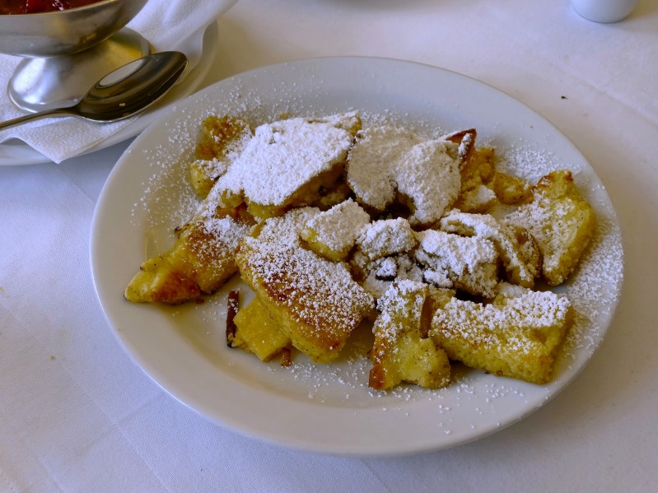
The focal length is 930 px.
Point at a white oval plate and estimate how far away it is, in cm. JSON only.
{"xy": [305, 382], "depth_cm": 46.4}
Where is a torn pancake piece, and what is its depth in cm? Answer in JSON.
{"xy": [303, 286], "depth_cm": 47.1}
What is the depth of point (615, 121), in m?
0.60
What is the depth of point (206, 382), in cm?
45.3
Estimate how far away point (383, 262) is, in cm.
48.4
